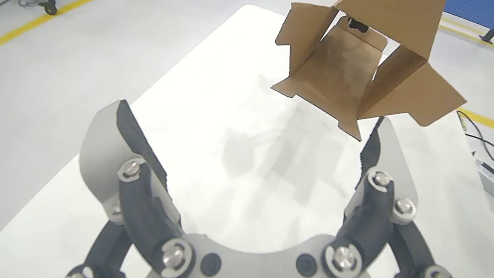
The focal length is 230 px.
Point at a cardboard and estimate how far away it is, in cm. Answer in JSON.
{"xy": [332, 69], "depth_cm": 25.8}
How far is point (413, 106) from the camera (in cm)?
17.5
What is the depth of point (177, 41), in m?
1.505
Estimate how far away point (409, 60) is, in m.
0.190
